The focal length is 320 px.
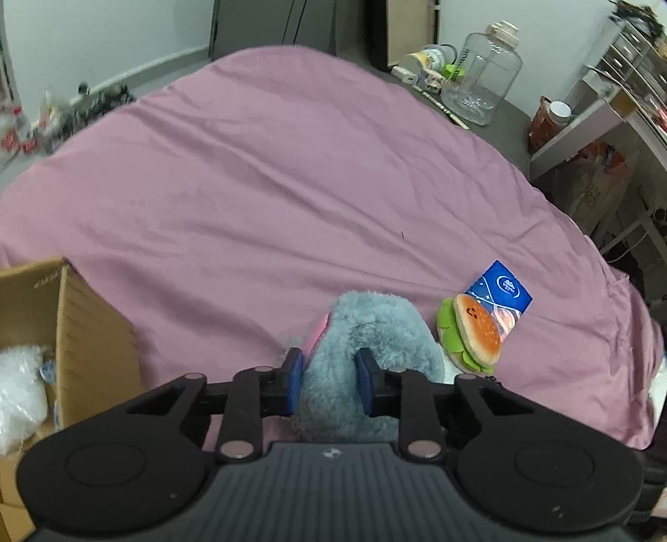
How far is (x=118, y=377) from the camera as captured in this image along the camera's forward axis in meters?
0.121

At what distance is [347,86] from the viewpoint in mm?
379

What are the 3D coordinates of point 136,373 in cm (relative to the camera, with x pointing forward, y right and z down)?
(14.2, -10.6, 5.4)

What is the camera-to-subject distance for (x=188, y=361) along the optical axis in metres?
0.173

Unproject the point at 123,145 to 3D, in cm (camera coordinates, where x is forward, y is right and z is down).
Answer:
(24.4, -20.3, -12.4)

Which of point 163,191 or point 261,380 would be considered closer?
point 261,380

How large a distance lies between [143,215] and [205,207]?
0.050 m

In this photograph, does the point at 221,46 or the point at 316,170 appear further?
the point at 221,46

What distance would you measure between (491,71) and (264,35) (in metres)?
0.955

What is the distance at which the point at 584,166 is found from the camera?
56.1 cm

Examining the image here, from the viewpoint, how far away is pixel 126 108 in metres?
0.271

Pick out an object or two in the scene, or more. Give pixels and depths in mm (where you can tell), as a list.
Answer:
- pink bedsheet (292, 186): 260 mm
- cardboard box (90, 328): 106 mm
- clear jug (485, 75)
- burger toy (472, 332): 183 mm
- fluffy grey-blue plush (369, 337): 139 mm
- blue tissue pack (502, 296): 233 mm

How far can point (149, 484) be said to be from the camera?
42 mm

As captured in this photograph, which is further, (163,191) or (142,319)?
(163,191)

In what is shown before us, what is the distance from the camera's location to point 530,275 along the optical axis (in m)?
0.287

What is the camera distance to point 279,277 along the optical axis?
21.4 centimetres

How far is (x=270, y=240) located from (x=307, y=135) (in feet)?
0.447

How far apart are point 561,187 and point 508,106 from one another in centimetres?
25.5
